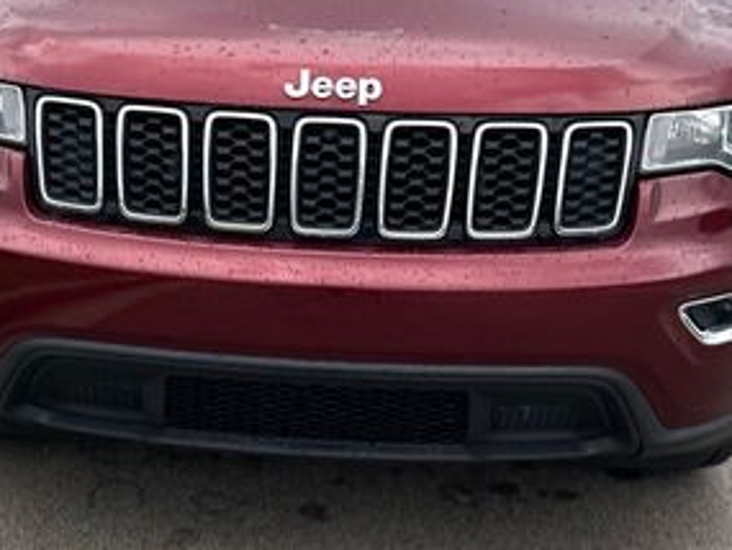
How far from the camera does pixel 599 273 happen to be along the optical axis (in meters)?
2.46

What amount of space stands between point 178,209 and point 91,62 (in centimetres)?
32

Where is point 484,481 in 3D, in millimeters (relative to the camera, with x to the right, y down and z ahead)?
(289, 510, 3284)

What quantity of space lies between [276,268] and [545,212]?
0.52 meters

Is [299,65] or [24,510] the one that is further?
[24,510]

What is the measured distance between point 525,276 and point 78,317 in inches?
32.7

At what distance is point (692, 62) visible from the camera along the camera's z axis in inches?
103

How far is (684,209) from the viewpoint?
2.55m

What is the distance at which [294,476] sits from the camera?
324 centimetres

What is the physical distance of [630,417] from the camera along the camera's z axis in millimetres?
2585

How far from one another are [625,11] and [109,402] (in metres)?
1.30

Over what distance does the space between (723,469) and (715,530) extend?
12.5 inches

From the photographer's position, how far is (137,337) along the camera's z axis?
2440mm

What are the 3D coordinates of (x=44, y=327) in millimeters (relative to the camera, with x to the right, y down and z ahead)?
(-608, 99, 2463)

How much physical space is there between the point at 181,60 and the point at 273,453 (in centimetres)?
77

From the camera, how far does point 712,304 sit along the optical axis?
257cm

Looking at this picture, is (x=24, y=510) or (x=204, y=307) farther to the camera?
(x=24, y=510)

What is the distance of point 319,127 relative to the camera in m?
2.41

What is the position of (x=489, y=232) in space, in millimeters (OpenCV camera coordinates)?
(227, -78, 2486)

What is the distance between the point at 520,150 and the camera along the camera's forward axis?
247 cm
